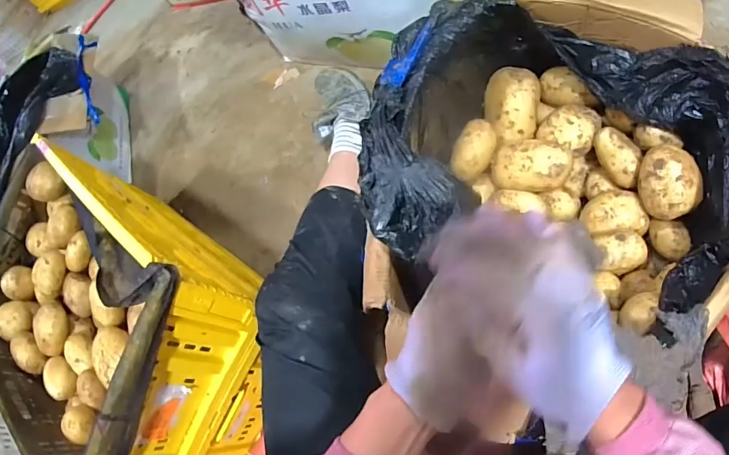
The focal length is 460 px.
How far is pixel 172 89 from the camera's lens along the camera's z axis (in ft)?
4.209

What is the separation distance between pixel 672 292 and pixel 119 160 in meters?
1.296

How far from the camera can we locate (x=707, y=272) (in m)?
0.404

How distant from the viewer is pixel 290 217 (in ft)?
3.288

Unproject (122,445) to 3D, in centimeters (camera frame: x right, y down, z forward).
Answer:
(-31.2, 24.1, 46.7)

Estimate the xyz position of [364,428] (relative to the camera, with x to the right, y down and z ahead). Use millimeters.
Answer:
(-3, 143, 312)

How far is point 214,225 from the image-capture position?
3.397 ft

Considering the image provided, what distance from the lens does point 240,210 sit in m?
1.026

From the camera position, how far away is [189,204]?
108.8 cm

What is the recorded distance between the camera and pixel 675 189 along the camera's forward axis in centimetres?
49.8

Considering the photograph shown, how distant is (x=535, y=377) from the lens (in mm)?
251

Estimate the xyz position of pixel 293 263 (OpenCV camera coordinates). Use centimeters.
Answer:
(-9.2, 4.5, 60.1)

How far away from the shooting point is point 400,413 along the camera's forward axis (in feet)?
1.011
